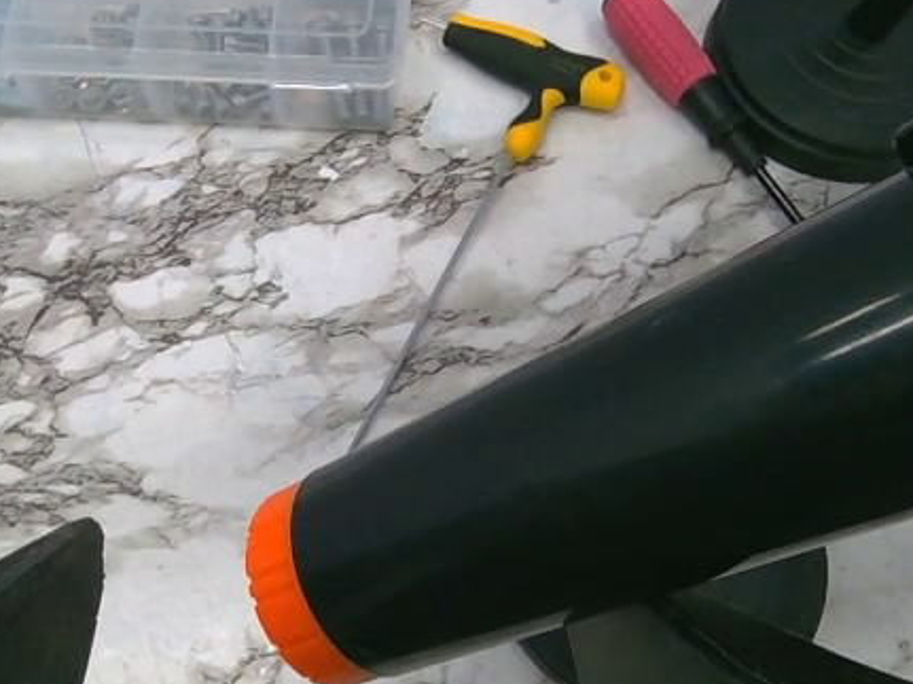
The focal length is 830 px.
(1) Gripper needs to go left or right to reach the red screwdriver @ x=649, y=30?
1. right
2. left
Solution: 1
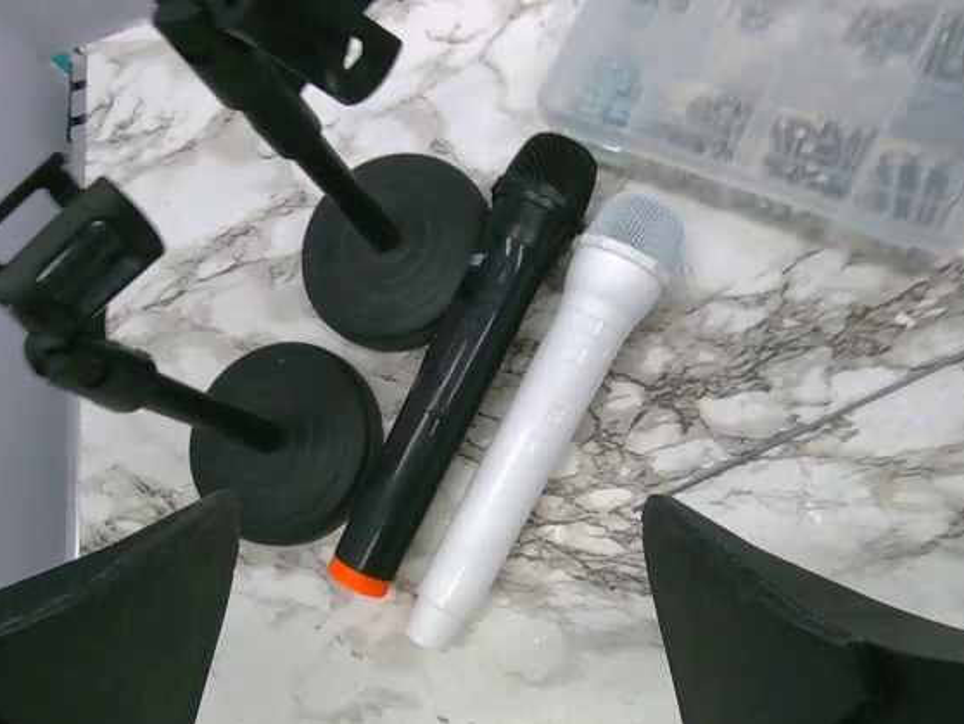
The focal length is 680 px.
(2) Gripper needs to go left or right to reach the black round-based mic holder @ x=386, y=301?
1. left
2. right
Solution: 1
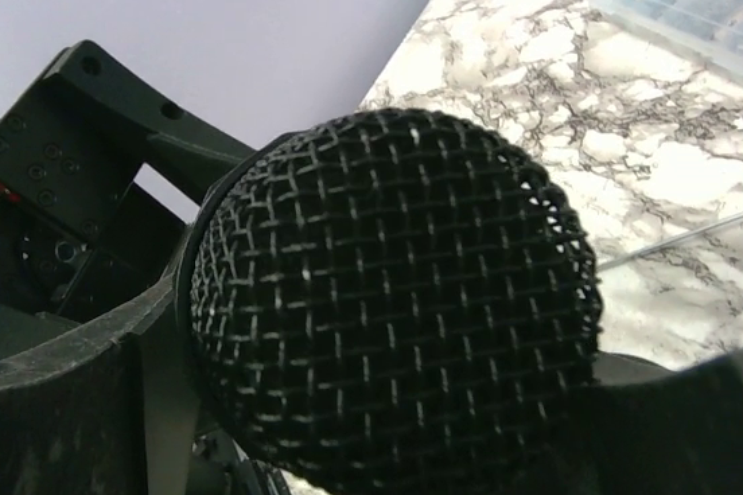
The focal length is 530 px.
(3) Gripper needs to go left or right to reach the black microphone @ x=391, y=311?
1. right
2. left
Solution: 1
